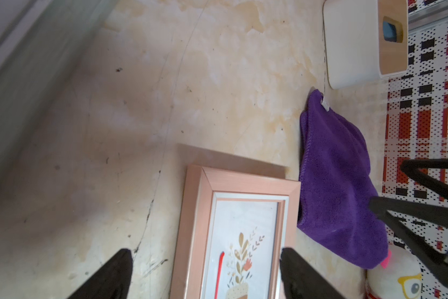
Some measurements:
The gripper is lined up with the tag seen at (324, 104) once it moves 180 mm right and 31 mm up.
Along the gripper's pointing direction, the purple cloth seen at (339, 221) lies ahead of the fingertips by 114 mm.
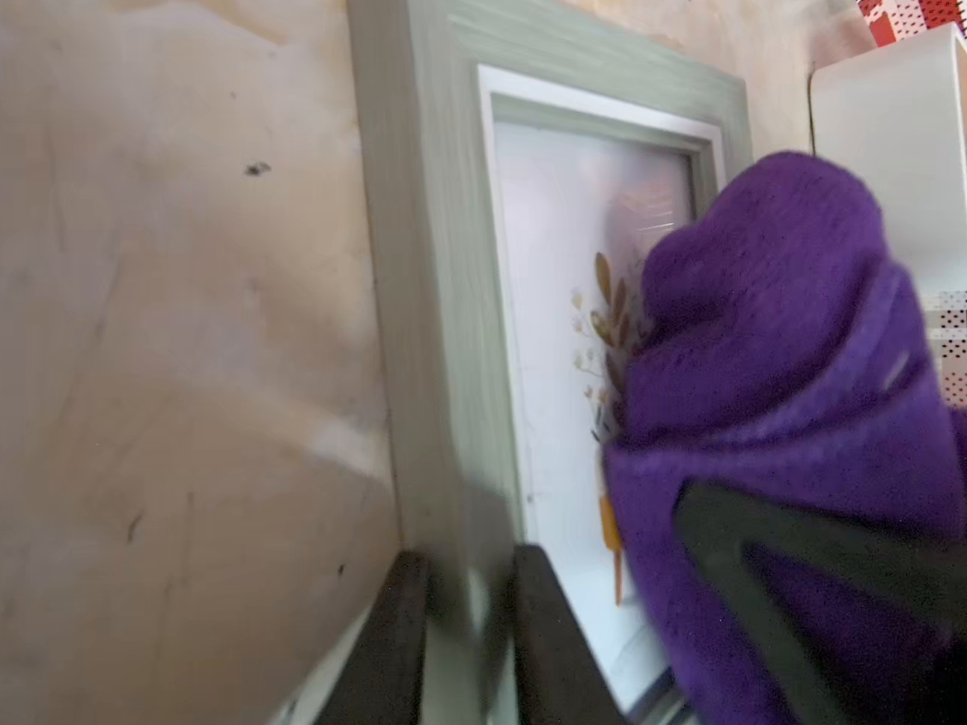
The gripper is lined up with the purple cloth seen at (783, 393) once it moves 70 mm right and 20 mm up.
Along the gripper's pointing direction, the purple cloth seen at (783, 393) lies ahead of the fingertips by 25 mm.
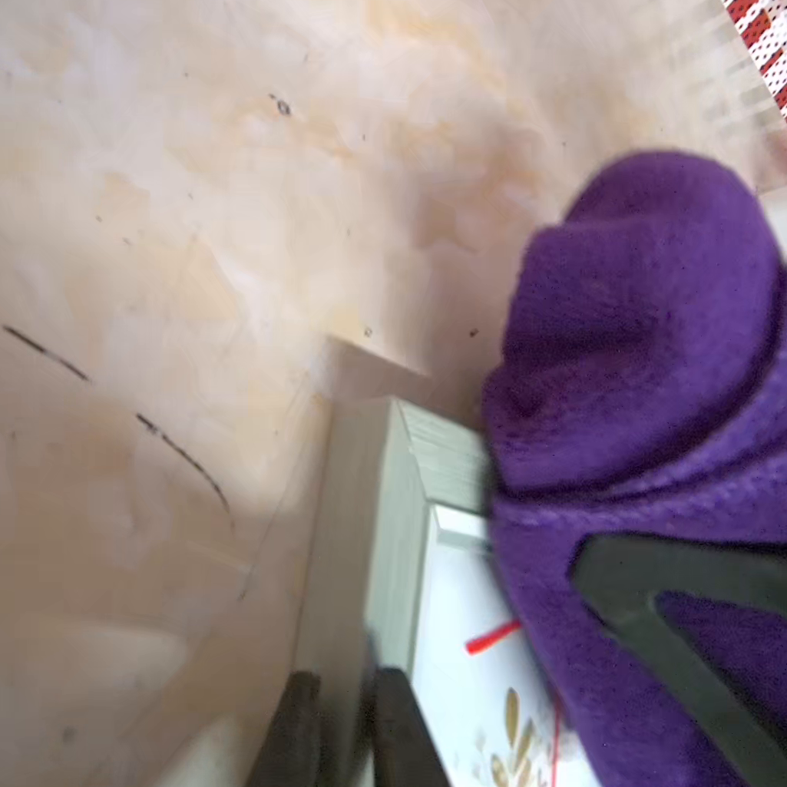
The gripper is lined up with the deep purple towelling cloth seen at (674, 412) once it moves 61 mm right and 45 mm up.
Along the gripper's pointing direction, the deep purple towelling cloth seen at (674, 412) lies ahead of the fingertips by 20 mm.
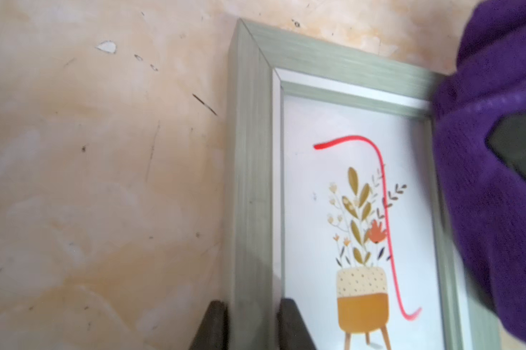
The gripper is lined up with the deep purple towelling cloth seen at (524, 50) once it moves 108 mm right and 87 mm up.
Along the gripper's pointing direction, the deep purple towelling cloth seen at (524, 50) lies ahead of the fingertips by 42 mm.
